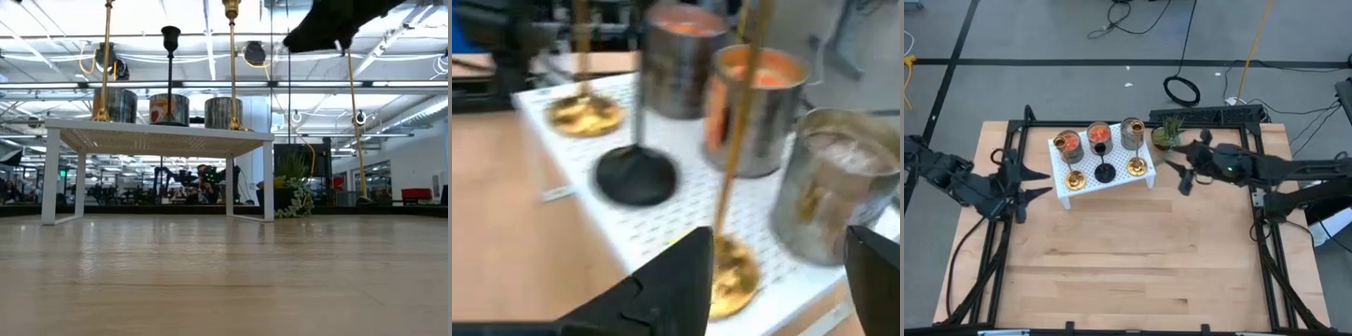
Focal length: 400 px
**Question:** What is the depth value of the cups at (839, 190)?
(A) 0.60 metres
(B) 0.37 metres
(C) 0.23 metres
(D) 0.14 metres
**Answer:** (C)

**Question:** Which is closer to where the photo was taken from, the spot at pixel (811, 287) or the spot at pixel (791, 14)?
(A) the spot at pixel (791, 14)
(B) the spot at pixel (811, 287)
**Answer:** (B)

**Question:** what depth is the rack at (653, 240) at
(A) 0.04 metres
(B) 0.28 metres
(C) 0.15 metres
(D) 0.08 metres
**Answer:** (B)

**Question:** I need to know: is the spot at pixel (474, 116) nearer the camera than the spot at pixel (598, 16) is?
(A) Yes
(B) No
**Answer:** (A)

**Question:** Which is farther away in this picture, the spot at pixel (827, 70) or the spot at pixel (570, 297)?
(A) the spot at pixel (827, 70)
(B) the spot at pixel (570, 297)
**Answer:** (A)

